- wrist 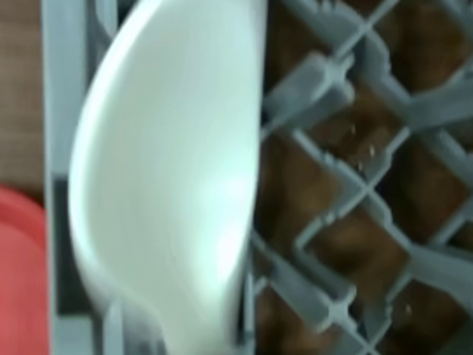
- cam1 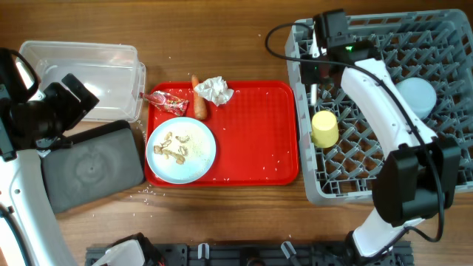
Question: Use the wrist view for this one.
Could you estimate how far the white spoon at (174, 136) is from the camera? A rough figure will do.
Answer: The white spoon at (174, 136) sits about 11 centimetres away.

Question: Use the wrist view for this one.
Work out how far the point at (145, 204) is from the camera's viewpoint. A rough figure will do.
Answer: Maybe 11 centimetres.

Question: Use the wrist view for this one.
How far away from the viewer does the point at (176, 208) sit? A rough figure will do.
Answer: Roughly 11 centimetres from the viewpoint.

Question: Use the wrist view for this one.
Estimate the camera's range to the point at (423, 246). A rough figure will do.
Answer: The depth is 21 centimetres.

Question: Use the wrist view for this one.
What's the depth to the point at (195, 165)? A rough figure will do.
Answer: Its depth is about 11 centimetres.

